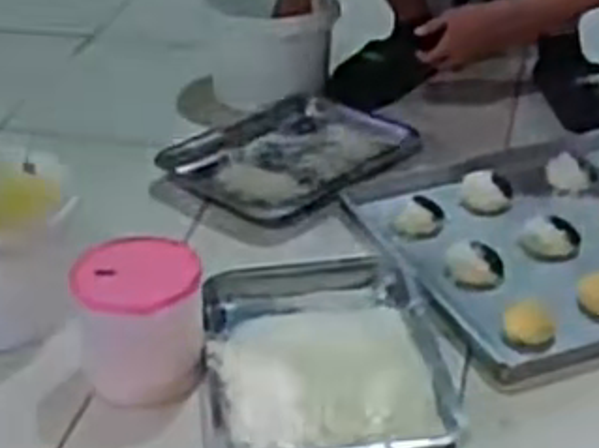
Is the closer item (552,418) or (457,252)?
(552,418)

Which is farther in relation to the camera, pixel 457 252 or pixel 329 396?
pixel 457 252

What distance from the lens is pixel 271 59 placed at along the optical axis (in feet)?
6.644

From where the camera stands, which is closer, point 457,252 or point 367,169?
point 457,252

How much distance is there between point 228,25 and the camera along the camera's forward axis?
203.4 cm

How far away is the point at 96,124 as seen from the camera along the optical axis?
252.2 cm

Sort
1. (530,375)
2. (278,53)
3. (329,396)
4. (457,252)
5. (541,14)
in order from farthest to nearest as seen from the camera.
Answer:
1. (278,53)
2. (541,14)
3. (457,252)
4. (530,375)
5. (329,396)

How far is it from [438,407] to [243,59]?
3.158 feet

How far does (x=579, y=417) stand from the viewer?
4.138 ft

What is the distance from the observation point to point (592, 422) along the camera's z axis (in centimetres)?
126.0

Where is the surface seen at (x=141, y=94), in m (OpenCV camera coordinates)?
(-0.344, -0.282, 2.537)

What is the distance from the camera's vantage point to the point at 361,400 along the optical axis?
1.186 m

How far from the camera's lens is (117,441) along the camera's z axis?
4.143ft

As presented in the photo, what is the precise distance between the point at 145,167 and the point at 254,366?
1.987 feet

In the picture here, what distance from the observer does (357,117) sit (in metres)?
1.926

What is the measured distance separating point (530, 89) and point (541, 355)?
84.7 cm

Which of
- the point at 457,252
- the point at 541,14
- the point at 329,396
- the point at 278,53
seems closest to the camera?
the point at 329,396

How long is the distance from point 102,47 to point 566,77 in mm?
1016

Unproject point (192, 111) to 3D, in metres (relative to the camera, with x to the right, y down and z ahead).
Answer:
(-0.187, -0.196, 2.032)

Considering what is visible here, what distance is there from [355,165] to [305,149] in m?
0.092

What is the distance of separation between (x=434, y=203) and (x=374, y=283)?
0.829ft

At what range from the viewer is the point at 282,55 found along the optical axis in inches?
80.09

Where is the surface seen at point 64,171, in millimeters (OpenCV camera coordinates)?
(-333, -74, 1649)
